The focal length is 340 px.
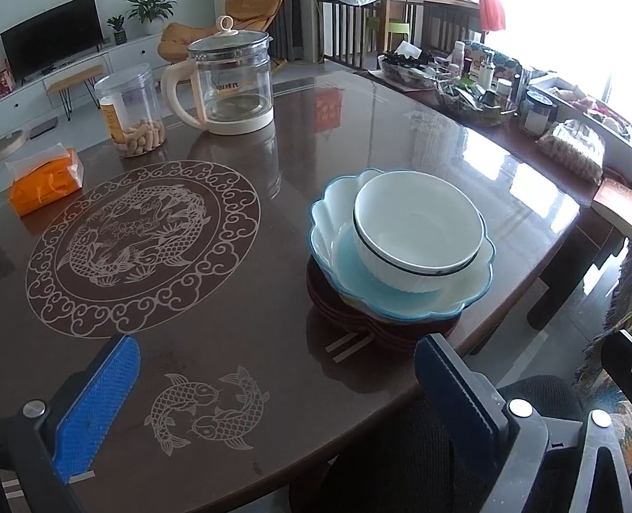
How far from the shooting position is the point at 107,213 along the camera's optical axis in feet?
1.45

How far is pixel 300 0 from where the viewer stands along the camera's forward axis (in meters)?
2.08

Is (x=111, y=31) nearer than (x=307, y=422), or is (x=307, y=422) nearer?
(x=307, y=422)

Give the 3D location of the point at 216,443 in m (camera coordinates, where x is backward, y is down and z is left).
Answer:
(-0.248, 0.163, 0.081)

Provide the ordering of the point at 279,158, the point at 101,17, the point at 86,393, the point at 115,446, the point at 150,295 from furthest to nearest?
the point at 101,17
the point at 279,158
the point at 150,295
the point at 115,446
the point at 86,393

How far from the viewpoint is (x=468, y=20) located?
2319mm

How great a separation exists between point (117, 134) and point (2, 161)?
7.531ft

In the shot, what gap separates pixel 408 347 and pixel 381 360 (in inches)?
1.85

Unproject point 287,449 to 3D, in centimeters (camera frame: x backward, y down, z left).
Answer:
(-25.1, 16.3, 1.9)

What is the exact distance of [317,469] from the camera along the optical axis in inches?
10.14

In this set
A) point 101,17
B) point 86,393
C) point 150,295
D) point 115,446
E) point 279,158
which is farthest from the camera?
point 101,17

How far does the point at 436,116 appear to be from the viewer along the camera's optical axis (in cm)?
67.4

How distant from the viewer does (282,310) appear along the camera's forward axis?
1.127ft

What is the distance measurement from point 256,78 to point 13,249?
52.8 cm

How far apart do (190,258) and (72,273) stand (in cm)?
17.4

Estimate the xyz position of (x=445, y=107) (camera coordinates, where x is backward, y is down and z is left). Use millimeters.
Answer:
(-823, -408, -373)

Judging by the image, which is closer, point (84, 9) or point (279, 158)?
point (279, 158)

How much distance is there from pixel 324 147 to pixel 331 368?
0.39 meters

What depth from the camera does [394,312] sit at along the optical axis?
0.834 ft

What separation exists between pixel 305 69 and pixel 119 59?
5.082 ft

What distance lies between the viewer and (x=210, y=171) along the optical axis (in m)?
0.51

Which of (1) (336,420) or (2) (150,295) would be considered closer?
(1) (336,420)

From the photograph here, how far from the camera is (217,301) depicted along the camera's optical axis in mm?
347
